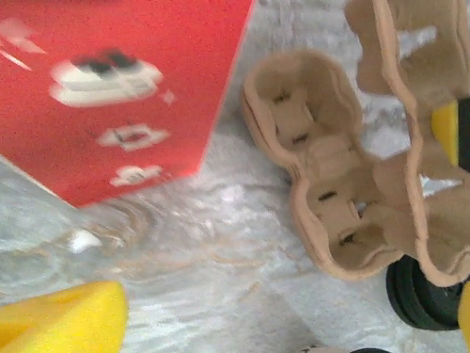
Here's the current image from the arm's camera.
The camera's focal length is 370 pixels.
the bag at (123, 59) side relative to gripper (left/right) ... left
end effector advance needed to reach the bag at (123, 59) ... 0.070 m
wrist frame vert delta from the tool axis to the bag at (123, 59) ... up by 0.048 m
